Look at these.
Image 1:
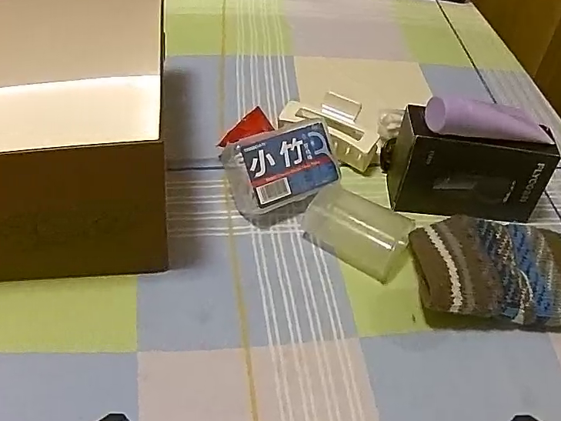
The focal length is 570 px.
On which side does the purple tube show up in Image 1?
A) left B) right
B)
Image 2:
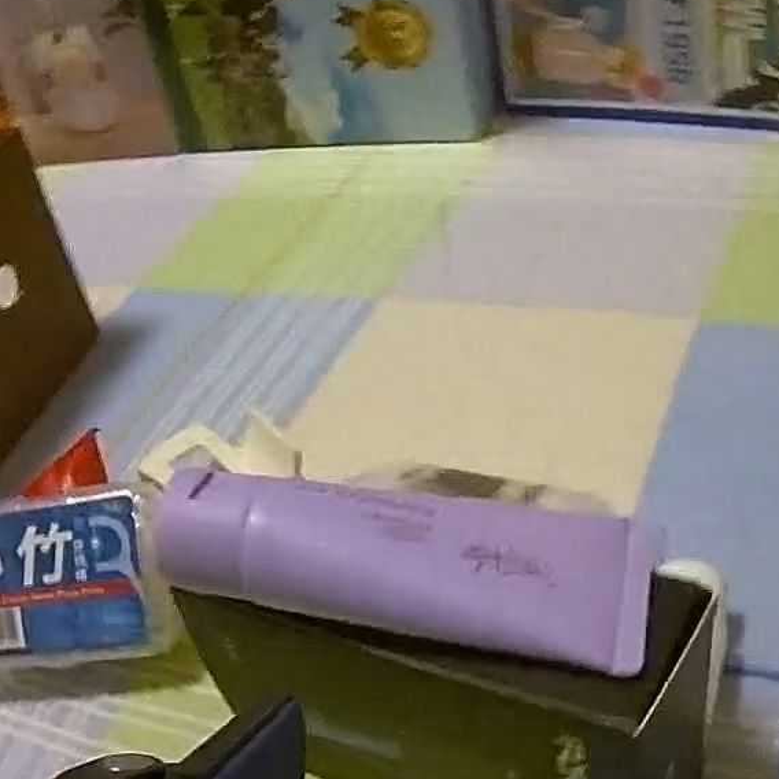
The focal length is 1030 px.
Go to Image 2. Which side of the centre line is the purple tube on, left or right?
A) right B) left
A)
